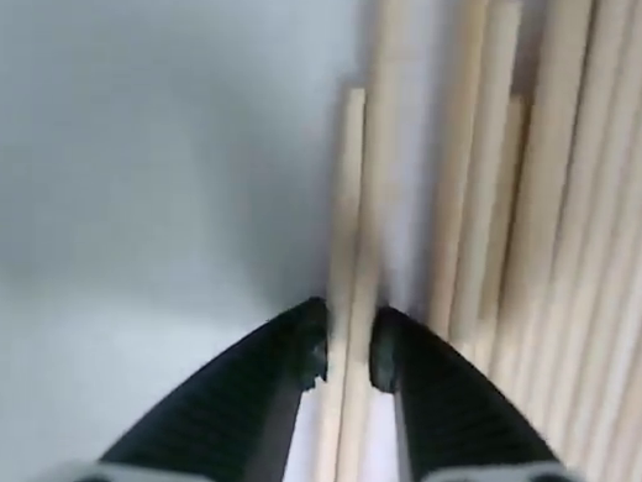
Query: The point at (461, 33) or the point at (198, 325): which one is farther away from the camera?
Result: point at (198, 325)
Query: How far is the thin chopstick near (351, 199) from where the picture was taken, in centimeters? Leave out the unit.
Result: 13.2
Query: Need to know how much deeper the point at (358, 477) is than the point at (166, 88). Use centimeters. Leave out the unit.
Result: 3.1
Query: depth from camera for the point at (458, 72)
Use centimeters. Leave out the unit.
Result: 12.5
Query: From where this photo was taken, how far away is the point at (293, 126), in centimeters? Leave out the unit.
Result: 12.7
